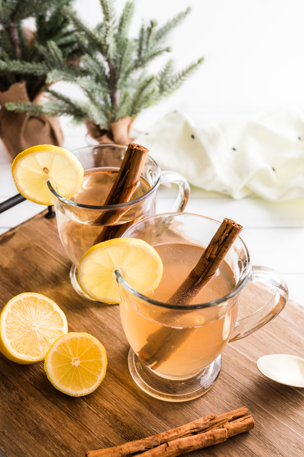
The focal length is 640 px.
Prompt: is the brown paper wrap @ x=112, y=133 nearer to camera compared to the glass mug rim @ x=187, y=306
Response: no

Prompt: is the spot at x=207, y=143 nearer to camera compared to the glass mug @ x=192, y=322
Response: no

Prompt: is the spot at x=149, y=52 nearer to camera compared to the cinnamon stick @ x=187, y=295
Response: no

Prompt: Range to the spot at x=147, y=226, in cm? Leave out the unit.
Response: 46.0

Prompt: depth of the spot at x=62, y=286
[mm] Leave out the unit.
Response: 539

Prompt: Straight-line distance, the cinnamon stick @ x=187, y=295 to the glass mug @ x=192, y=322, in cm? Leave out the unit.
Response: 2.8

